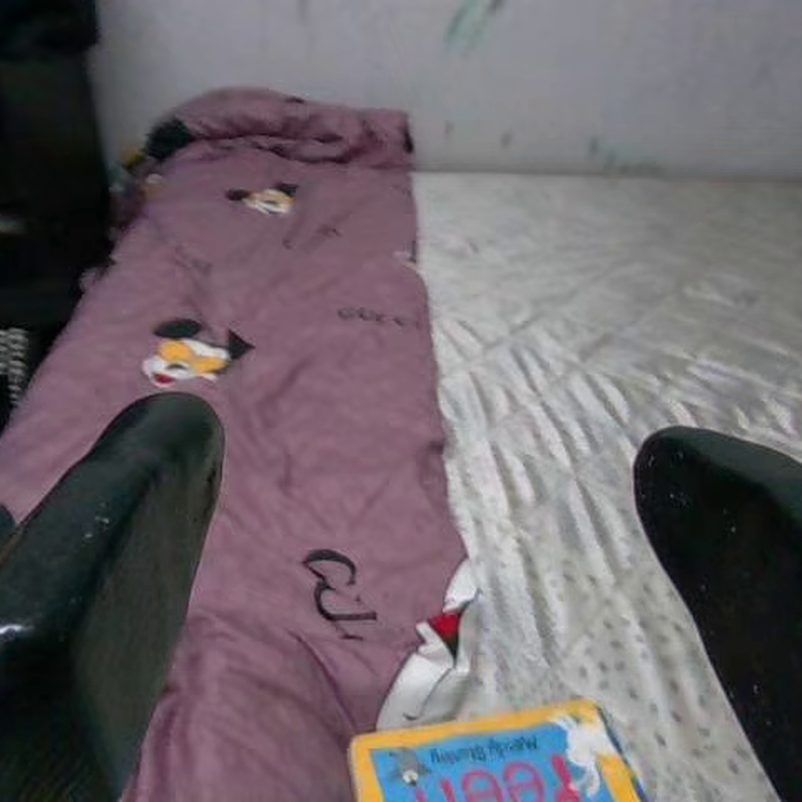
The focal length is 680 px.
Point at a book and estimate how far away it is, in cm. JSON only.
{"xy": [553, 752], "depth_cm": 40.9}
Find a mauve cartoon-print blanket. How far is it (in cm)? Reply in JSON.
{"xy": [261, 291], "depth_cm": 85.3}
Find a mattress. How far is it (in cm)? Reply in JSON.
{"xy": [610, 309], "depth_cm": 90.2}
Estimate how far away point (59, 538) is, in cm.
6.2
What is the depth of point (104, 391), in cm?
68.5
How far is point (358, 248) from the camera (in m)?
0.954
